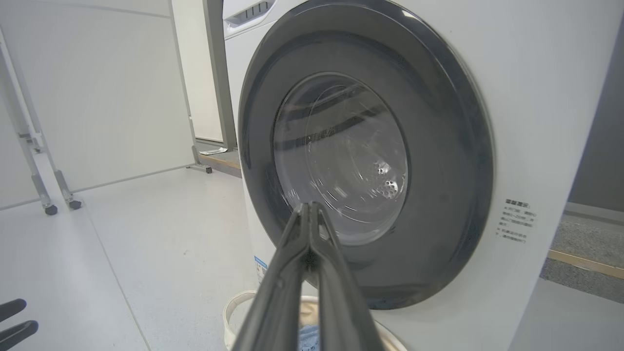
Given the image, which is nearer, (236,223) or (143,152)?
(236,223)

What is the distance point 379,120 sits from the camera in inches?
13.44

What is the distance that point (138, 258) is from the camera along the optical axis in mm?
985

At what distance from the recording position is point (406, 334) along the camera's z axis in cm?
41.0

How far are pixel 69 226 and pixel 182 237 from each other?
69.3cm

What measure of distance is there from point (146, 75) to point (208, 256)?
1525mm

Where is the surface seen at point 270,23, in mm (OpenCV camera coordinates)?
(-72, -285, 445)

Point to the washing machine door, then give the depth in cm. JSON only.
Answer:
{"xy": [438, 161], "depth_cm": 27.4}

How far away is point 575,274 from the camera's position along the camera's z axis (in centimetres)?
71.1

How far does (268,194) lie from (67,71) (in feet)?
5.927

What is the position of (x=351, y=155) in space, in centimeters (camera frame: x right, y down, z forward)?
(7.2, -3.3, 41.6)

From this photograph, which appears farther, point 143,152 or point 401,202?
point 143,152

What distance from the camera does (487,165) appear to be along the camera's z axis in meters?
0.239

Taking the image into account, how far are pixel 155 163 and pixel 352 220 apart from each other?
2.006m

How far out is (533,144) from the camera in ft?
0.766

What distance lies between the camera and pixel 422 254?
0.311m

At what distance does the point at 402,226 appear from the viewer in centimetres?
33.9

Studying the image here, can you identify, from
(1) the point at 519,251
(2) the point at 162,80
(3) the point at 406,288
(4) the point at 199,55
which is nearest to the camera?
(1) the point at 519,251
